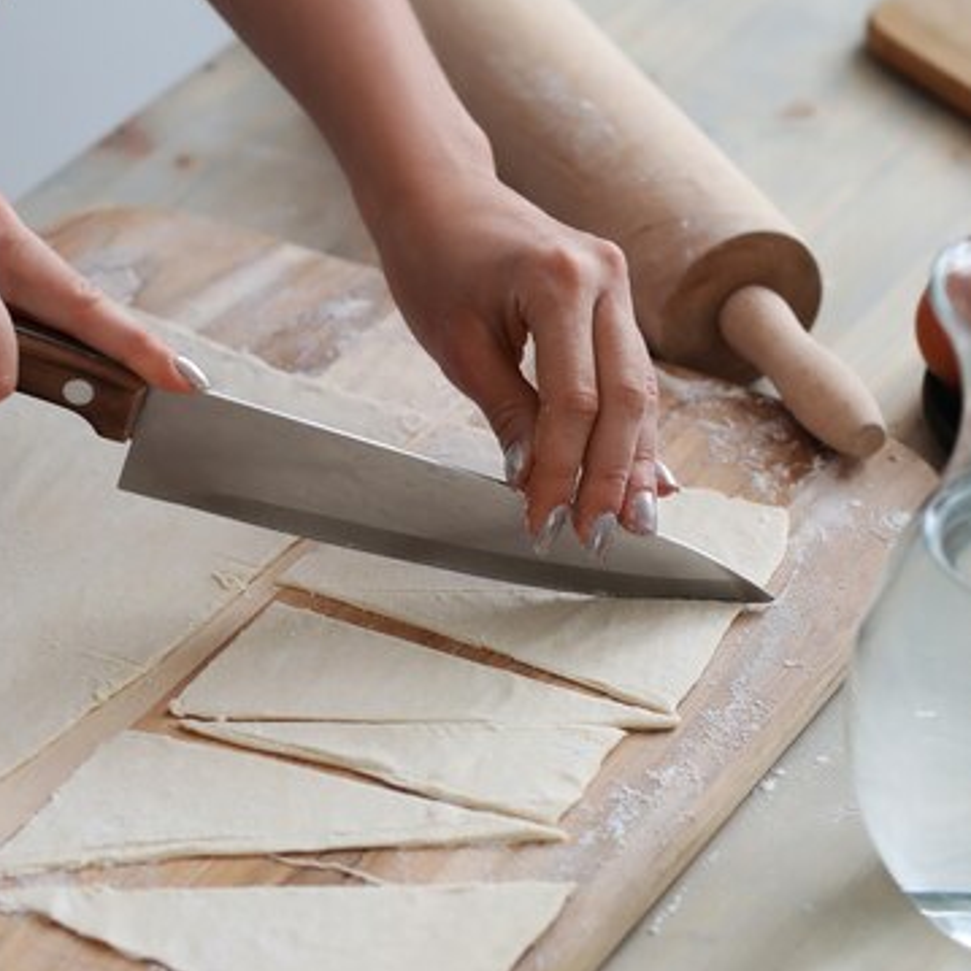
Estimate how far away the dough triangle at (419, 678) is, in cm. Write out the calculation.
Edge pixels: (172, 707), (672, 719)
True size: about 15.1 cm
Size in pixels = sqrt((672 - 172)^2 + (719 - 707)^2) = 500 px
Focal length: about 3510 px
Distance = focal length * true size / size in pixels = 3510 * 15.1 / 500 = 106.0 cm
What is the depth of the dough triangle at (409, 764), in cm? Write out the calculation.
Edge pixels: (180, 725), (624, 734)
True size: about 13.1 cm
Size in pixels = sqrt((624 - 180)^2 + (734 - 725)^2) = 444 px
Distance = focal length * true size / size in pixels = 3510 * 13.1 / 444 = 103.6 cm
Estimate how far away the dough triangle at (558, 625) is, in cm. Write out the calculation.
Edge pixels: (305, 552), (698, 682)
True size: about 12.8 cm
Size in pixels = sqrt((698 - 305)^2 + (682 - 552)^2) = 414 px
Distance = focal length * true size / size in pixels = 3510 * 12.8 / 414 = 108.5 cm
